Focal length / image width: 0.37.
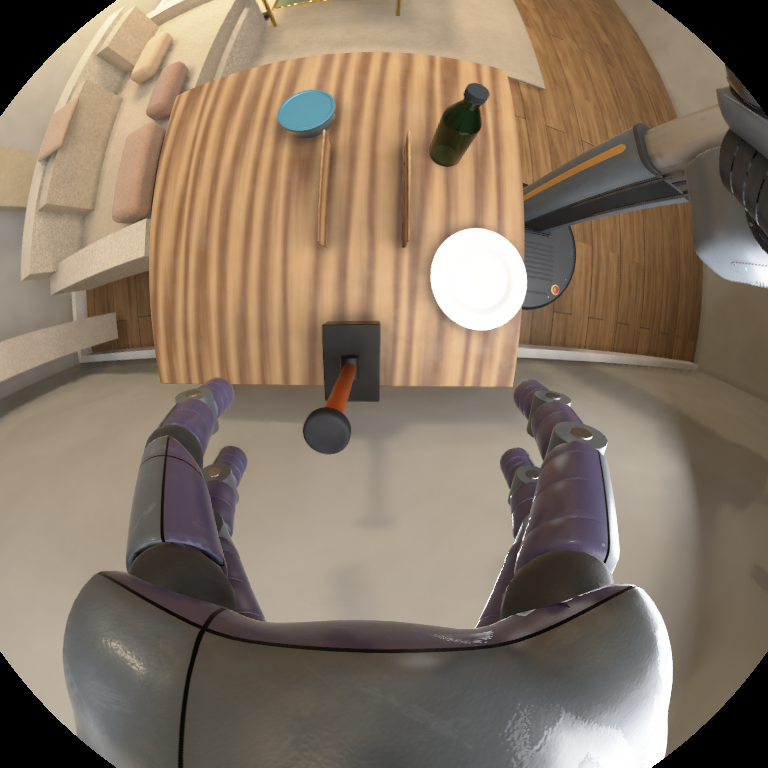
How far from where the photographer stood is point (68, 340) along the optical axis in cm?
80.8

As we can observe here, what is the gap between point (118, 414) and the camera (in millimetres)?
578

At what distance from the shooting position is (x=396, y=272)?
495 millimetres

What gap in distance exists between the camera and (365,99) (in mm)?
368

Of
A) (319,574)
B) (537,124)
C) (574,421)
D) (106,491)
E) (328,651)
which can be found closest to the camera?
(328,651)

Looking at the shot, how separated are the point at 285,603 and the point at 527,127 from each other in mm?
2083

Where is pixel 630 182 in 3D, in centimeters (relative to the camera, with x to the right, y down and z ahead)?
(55.3, -45.2, 33.8)

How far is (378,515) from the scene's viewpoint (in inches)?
13.97

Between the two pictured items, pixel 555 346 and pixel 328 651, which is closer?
pixel 328 651

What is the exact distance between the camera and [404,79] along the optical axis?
0.35 m

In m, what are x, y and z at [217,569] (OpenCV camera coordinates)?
(-0.031, 0.035, 0.039)

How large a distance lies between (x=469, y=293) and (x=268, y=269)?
39.1 centimetres

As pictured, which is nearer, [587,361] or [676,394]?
[676,394]

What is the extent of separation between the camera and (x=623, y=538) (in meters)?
0.25

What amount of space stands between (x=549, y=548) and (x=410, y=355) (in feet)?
1.68

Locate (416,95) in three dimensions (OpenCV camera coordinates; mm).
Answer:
(68, -603, 365)

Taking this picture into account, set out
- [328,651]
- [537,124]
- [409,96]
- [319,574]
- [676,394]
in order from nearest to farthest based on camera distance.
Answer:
[328,651]
[319,574]
[409,96]
[676,394]
[537,124]

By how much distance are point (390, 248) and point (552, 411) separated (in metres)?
0.47

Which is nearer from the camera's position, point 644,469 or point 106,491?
point 106,491

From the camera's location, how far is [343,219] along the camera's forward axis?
1.509ft

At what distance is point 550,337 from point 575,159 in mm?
1090

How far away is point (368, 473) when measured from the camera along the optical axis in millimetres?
448

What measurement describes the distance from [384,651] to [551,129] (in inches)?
81.92
